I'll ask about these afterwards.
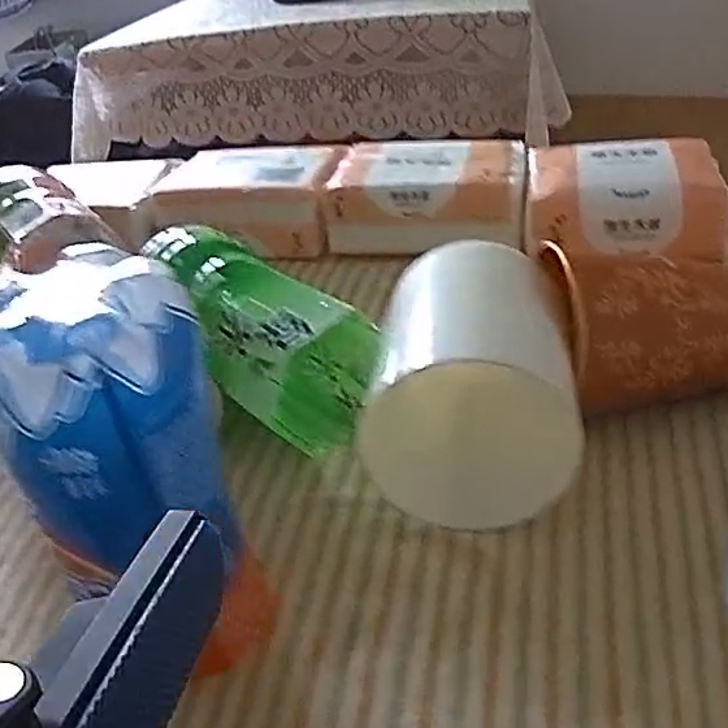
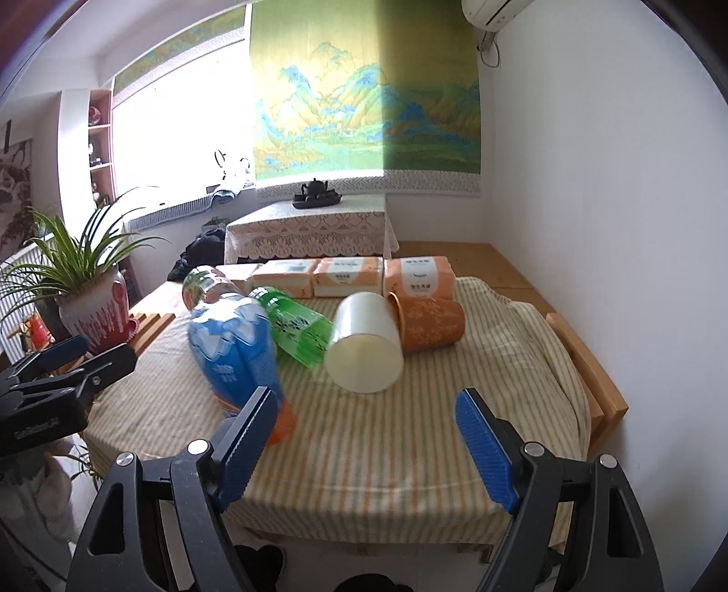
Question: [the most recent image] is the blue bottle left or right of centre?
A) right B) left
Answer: B) left

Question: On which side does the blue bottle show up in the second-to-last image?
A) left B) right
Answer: A) left

